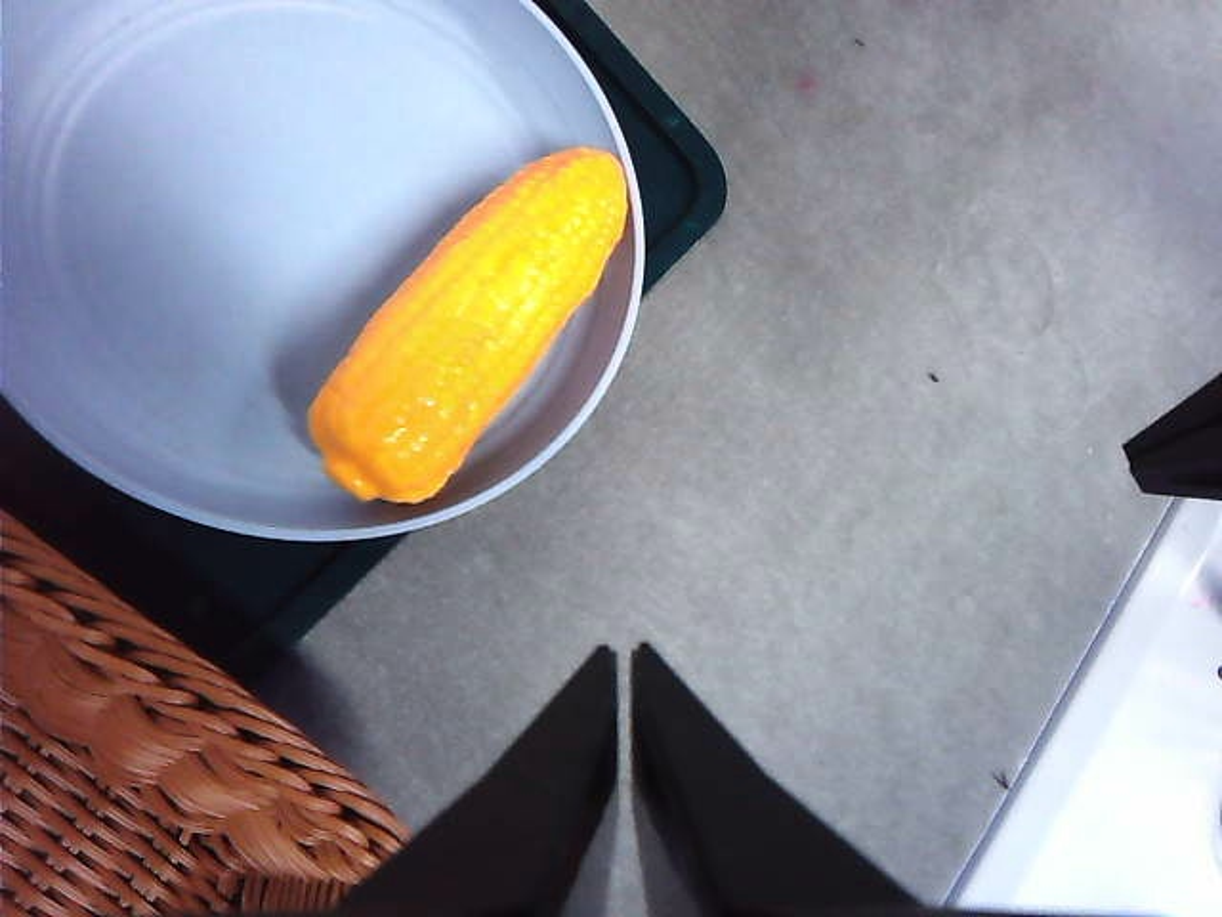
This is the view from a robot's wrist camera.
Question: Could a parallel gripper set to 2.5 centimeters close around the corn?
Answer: No

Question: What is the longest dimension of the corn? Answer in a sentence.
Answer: The longest side of the corn is approximately 13.8 centimeters.

